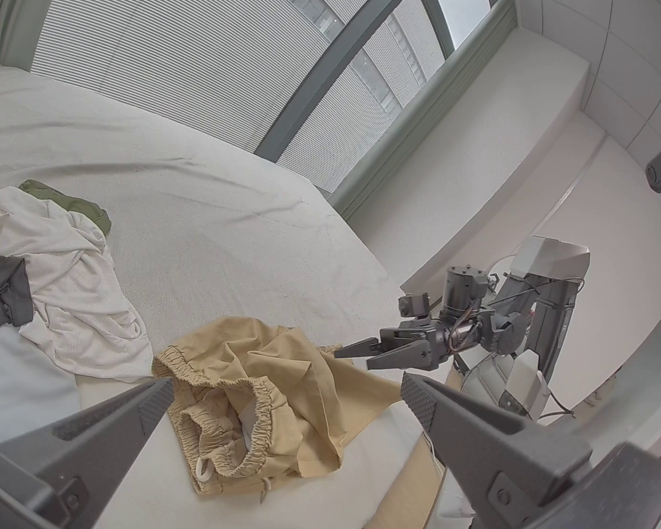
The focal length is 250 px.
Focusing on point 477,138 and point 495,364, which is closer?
point 477,138

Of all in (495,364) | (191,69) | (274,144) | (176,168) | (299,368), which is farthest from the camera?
(495,364)

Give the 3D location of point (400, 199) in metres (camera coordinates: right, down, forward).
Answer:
(0.638, -0.574, 2.169)

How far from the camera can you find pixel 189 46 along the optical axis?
0.742 m

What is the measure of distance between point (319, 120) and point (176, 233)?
53.99 inches

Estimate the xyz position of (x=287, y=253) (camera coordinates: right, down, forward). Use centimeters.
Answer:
(-12.4, -3.2, 70.1)

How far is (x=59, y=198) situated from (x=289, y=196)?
3.079 ft

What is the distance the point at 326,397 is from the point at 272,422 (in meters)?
0.129

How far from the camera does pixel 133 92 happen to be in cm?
71.6

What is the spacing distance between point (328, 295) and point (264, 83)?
4.034 feet

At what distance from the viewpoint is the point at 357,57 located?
1238 mm

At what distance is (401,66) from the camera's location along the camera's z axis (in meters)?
1.456

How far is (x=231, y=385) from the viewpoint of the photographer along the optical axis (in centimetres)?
23.3

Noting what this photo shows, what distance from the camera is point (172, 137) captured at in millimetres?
717

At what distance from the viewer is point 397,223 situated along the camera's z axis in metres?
2.188

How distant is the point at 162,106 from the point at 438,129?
2.148 meters

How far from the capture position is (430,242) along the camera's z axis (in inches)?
82.50

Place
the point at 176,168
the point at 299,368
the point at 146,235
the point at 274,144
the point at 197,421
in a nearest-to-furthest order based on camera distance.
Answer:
the point at 197,421 → the point at 299,368 → the point at 146,235 → the point at 176,168 → the point at 274,144

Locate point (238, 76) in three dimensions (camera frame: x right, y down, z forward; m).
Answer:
(-0.438, -0.987, 1.014)

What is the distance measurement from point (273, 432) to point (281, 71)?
1575 millimetres

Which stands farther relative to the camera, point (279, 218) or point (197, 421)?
point (279, 218)

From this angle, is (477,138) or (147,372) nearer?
(147,372)

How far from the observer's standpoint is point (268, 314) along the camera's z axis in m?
0.473
